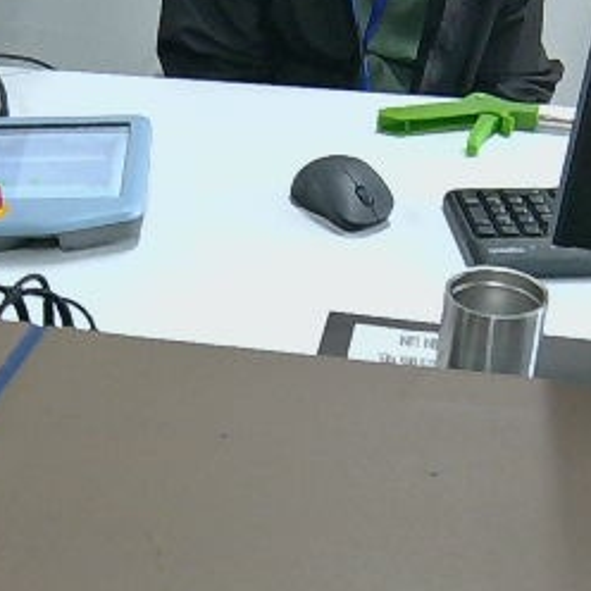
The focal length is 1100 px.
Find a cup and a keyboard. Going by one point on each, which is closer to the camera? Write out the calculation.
Cup: pixel (496, 306), depth ≈ 61.5 cm
Keyboard: pixel (501, 225), depth ≈ 89.3 cm
Compare the depths: 61.5 < 89.3
Closer: cup
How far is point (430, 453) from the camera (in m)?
0.517
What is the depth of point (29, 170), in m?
0.948
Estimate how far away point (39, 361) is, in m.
0.577
